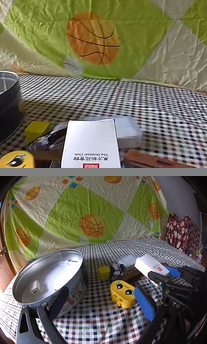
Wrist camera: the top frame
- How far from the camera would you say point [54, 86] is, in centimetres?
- 47.4 cm.
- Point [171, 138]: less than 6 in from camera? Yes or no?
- No.
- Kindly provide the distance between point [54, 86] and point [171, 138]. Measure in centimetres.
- 33.9 cm.
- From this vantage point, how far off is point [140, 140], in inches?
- 8.8 in.
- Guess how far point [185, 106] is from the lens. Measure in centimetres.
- 39.1 cm.
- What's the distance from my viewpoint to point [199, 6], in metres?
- 0.428 m.
